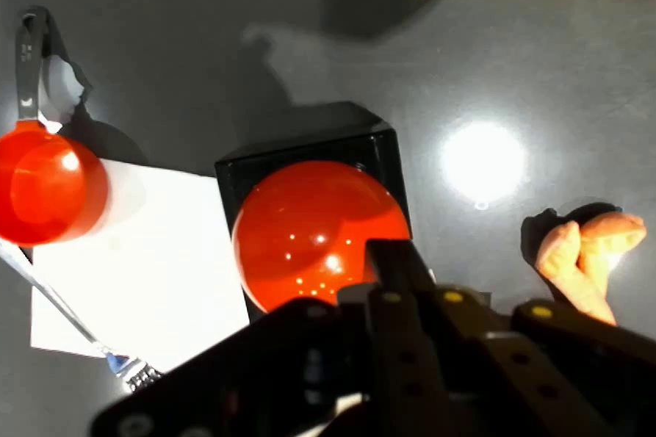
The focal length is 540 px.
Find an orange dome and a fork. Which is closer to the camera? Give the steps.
Orange dome: at (307, 223), depth: about 25.2 cm
Fork: at (47, 289), depth: about 39.1 cm
Comparison: 25.2 < 39.1
Closer: orange dome
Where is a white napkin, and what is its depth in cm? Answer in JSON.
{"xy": [149, 264], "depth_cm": 37.7}
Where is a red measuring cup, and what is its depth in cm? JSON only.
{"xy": [40, 187], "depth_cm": 36.7}
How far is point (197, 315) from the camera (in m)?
0.382
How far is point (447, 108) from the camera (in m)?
0.331
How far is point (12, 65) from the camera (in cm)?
35.7
